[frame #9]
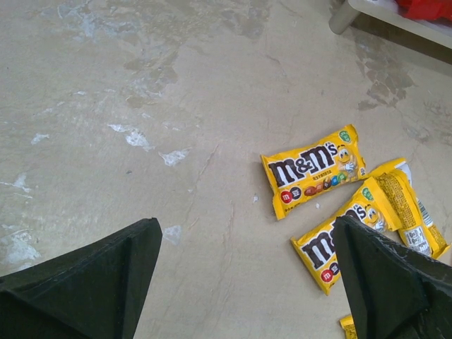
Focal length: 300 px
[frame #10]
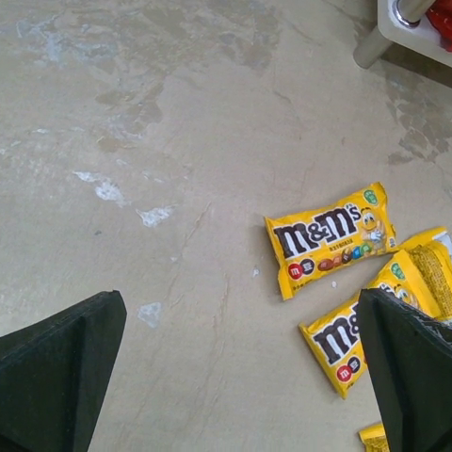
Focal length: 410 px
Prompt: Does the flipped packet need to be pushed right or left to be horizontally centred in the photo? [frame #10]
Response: Left

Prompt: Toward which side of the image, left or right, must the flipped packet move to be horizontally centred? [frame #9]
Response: Left

